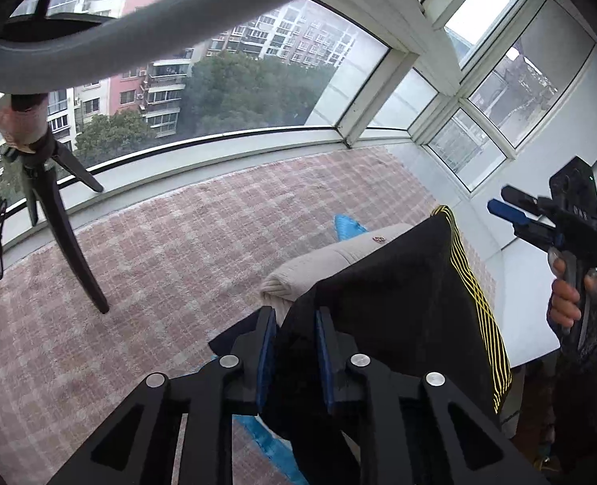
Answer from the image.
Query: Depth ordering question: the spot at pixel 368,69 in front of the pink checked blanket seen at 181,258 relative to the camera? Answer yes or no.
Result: No
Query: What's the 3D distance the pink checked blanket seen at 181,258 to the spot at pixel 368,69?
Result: 59.9 cm
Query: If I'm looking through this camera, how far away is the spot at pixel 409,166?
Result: Estimated at 82.9 cm.
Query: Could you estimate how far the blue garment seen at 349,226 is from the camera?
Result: About 37.0 cm.
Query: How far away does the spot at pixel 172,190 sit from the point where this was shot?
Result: 33.1 cm from the camera.
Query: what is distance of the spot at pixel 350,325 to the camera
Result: 13.5 cm, roughly.
